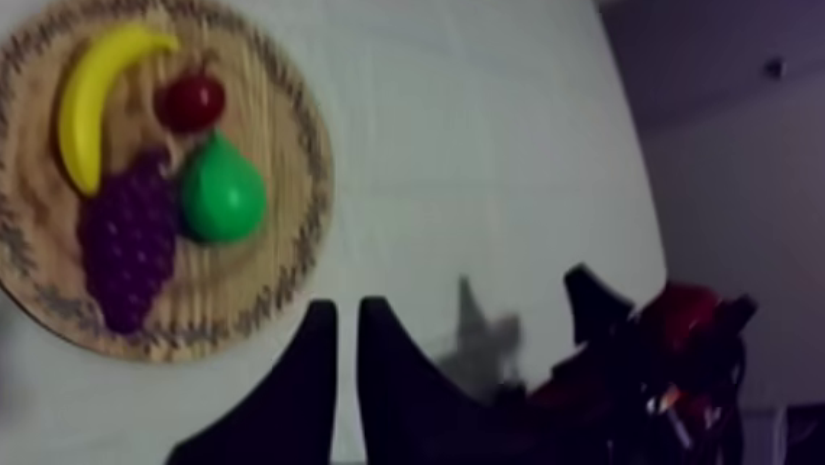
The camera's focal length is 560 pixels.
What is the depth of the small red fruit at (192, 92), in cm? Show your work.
Physical size ≈ 4.6 cm
Edge pixels: (179, 77), (216, 120)
Size in the image = √((216 − 179)² + (120 − 77)²) = 57 px
Depth = focal length × physical size / size in the image = 560 × 4.6 / 57 = 45.2 cm
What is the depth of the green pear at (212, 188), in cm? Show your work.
Physical size ≈ 6.9 cm
Edge pixels: (189, 165), (254, 229)
Size in the image = √((254 − 189)² + (229 − 165)²) = 91 px
Depth = focal length × physical size / size in the image = 560 × 6.9 / 91 = 42.5 cm
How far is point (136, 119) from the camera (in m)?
0.43
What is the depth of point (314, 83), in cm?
55.8
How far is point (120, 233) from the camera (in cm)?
36.2
